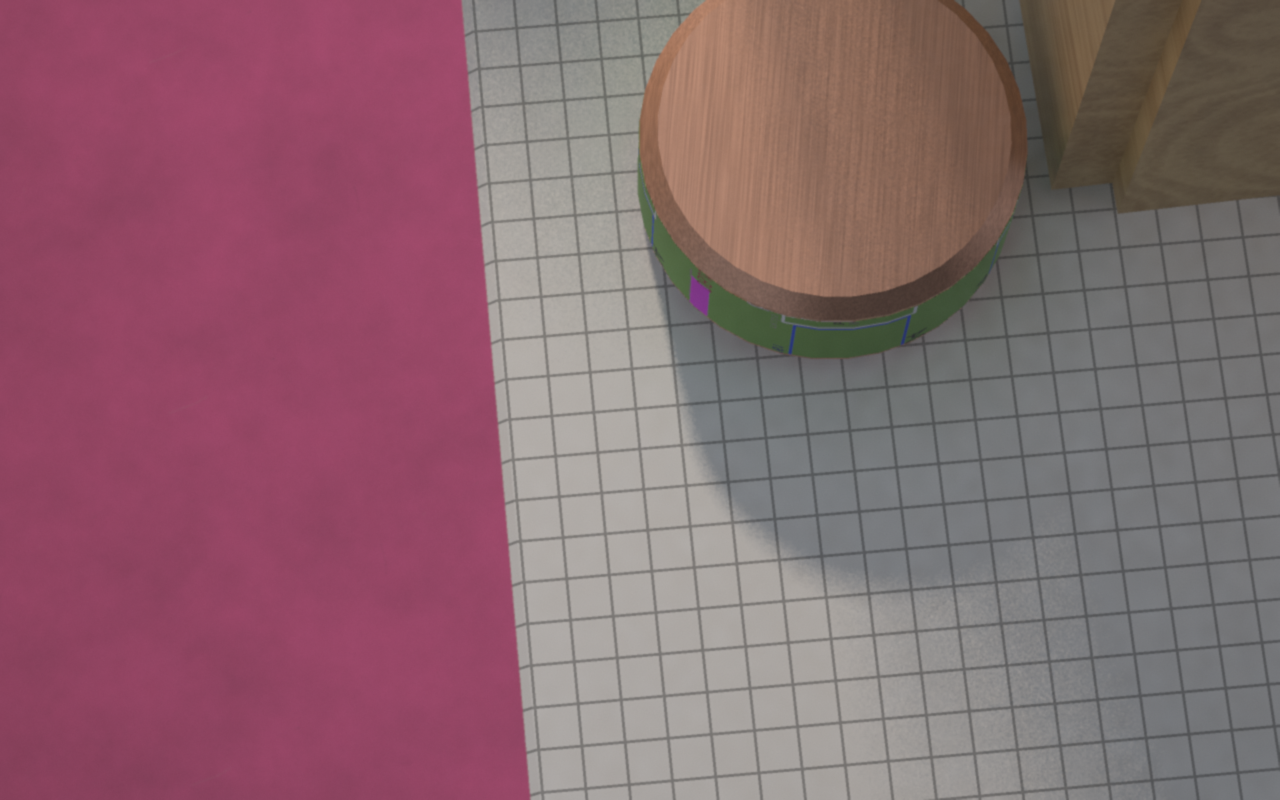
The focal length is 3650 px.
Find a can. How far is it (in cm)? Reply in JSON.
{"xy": [830, 168], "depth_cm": 79.1}
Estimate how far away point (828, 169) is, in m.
0.791
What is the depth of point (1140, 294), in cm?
82.1
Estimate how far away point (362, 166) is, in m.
1.775
